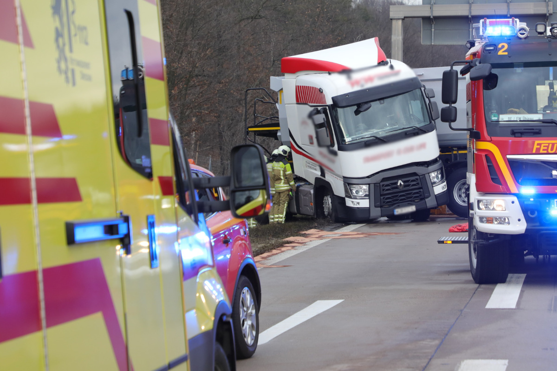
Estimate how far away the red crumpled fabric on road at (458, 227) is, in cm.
2532.8
